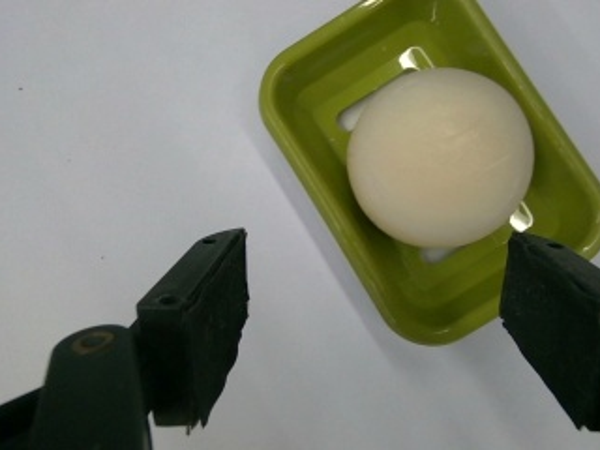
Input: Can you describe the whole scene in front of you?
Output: A green rectangular dish with slots in its base sits on a plain white surface, holding a smooth, round, cream-coloured object that looks like soap. My two dark gripper fingers reach in from the lower left and the right, with the right one close to the dish.
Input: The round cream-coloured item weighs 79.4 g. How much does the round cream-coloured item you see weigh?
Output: 79.4 g
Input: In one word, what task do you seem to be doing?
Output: Grasping
Input: For a two-finger grasp, how wide is the cream round soap near column 439, row 154 in mm? Digits only.
Output: 64
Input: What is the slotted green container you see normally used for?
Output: It is normally used to hold a bar of soap and let water drain away from it.
